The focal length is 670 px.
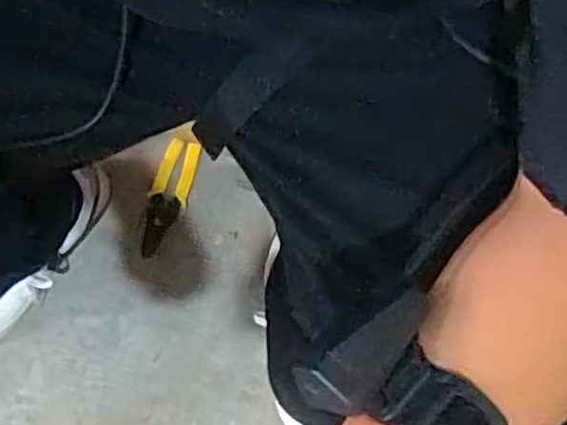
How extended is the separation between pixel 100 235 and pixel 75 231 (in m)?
0.068

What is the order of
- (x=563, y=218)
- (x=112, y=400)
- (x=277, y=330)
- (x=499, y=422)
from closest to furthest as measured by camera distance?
(x=499, y=422), (x=563, y=218), (x=277, y=330), (x=112, y=400)

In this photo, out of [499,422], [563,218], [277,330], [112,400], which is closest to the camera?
[499,422]

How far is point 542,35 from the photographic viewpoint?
342 mm

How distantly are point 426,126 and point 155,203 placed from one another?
528 millimetres

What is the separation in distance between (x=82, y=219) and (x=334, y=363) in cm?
55.8

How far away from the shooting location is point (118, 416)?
81.4cm

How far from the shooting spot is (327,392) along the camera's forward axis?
0.302 meters

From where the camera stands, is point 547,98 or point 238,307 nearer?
point 547,98

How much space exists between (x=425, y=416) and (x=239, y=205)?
60.4 cm

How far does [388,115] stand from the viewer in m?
0.421

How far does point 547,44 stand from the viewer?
0.341m

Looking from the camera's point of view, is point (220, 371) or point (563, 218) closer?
point (563, 218)

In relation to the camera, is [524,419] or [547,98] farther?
[547,98]

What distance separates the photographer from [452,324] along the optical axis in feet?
1.100

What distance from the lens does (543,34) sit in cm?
34.1

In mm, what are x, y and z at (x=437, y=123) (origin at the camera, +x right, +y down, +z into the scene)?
(84, -49, 398)

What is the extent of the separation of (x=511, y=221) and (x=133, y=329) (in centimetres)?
58.3

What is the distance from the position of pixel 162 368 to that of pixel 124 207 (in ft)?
0.699

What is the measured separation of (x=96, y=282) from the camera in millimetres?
836

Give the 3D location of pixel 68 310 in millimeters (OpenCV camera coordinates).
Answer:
(-276, 126, 826)

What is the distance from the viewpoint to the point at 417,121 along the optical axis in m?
0.408

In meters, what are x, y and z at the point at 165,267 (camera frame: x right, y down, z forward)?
(-0.156, 0.072, 0.859)
